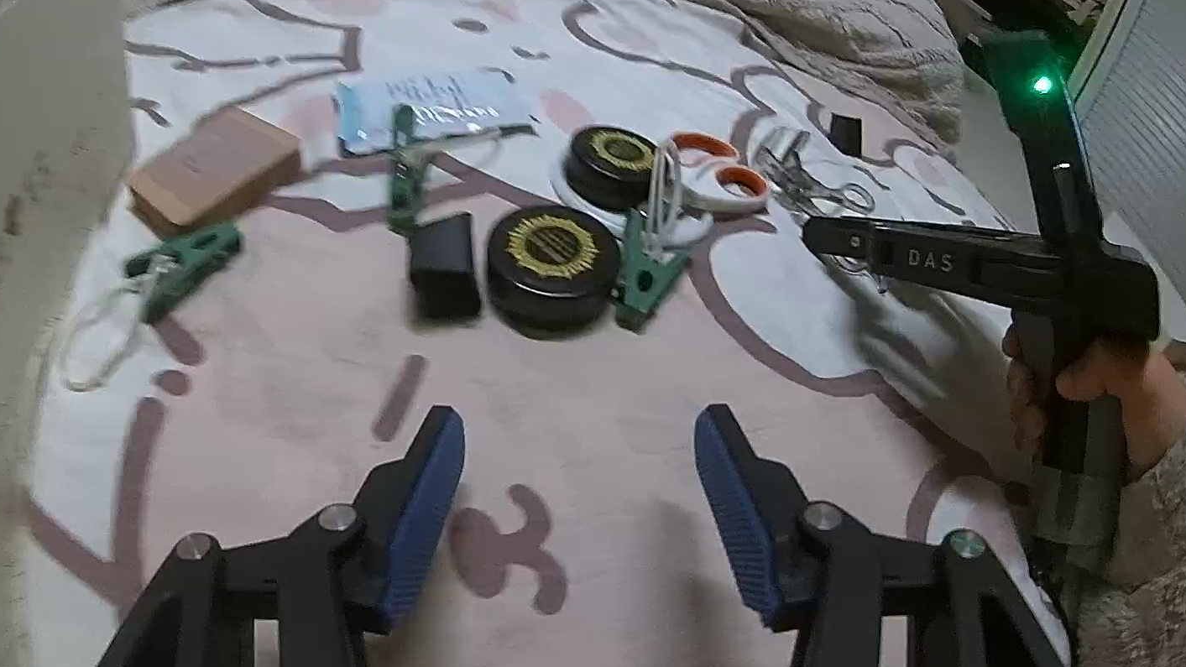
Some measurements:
<question>Suppose a cable pulls the blue-white packet at (434, 108) and the black block at (446, 270) toward the lens at the same speed. Does the blue-white packet at (434, 108) arrive first?</question>
<answer>no</answer>
<question>If the lens is focused on the blue-white packet at (434, 108), should I tell the photographer to turn the focus nearer or farther to sharpen the black block at (446, 270)?</question>
<answer>nearer</answer>
